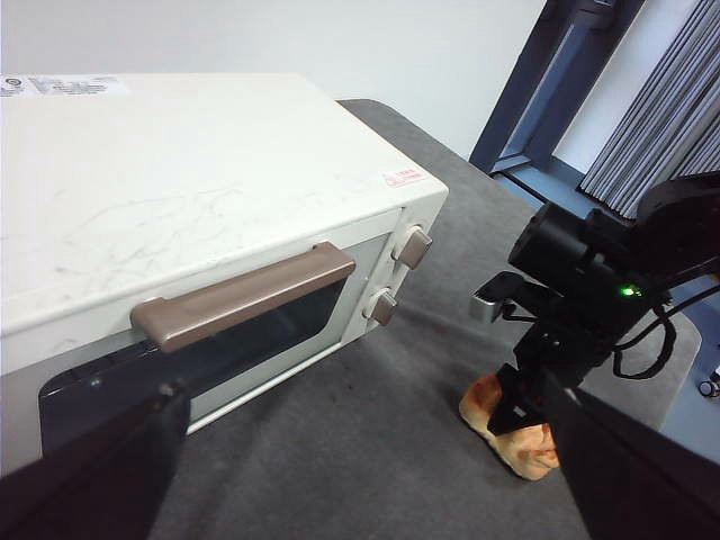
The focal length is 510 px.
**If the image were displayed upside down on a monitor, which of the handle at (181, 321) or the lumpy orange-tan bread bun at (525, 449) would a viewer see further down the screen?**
the handle

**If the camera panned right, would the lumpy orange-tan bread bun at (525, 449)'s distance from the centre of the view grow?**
no

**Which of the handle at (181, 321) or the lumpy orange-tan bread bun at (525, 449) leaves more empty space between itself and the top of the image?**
the lumpy orange-tan bread bun

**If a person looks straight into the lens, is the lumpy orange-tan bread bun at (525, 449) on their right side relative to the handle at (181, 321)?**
no

